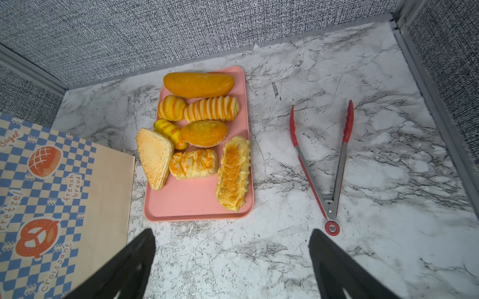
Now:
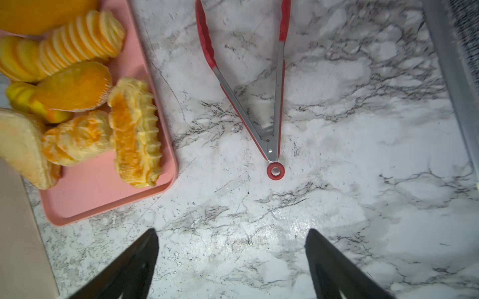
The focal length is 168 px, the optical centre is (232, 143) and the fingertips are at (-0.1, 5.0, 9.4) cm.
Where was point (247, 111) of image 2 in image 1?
[314, 178]
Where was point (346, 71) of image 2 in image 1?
[390, 171]
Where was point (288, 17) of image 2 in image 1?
[351, 129]
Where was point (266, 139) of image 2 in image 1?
[327, 201]
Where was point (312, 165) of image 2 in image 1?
[361, 233]
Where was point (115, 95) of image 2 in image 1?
[230, 144]
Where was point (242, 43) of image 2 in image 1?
[315, 135]
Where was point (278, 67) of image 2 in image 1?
[341, 156]
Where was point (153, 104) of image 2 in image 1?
[249, 156]
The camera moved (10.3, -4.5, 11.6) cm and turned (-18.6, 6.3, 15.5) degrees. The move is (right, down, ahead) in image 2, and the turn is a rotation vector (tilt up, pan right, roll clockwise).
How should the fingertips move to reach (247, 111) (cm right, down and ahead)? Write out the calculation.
In image 1: (314, 178)
Lens distortion: small
With the camera's turn undone = (314, 178) rotated by (18.6, -6.3, -15.5) degrees = (291, 103)
Shift in x = 291 − 247 = 44 px
Pixels from centre = 291 − 232 = 59 px
Depth = (focal length × move right − pixels from centre × move ahead) ÷ shift = (168 × 10.3 − 59 × 11.6) ÷ 44 = (1730.4 − 684.4) ÷ 44 = 1046 ÷ 44 = 23.8 cm
Right of the camera ≈ 2.2 cm
Down from the camera ≈ -4.3 cm
From the fingertips = (right, down, depth) − fingertips = (2.2, -4.3, 23.8) − (-0.1, 5.0, 9.4) = (2.3, -9.3, 14.4) cm
Is that point where the fingertips would close? no
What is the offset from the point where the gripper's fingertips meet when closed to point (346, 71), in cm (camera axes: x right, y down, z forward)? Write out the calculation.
In image 1: (390, 171)
Lens distortion: small
With the camera's turn undone = (390, 171) rotated by (18.6, -6.3, -15.5) degrees = (358, 78)
Shift in x = 358 − 346 = 12 px
Pixels from centre = 358 − 232 = 126 px
Depth = (focal length × move right − pixels from centre × move ahead) ÷ shift = (168 × 10.3 − 126 × 11.6) ÷ 12 = (1730.4 − 1461.6) ÷ 12 = 268.8 ÷ 12 = 22.4 cm
Right of the camera ≈ 15.2 cm
Down from the camera ≈ -9.2 cm
From the fingertips = (right, down, depth) − fingertips = (15.2, -9.2, 22.4) − (-0.1, 5.0, 9.4) = (15.3, -14.2, 13.0) cm
Is that point where the fingertips would close? no
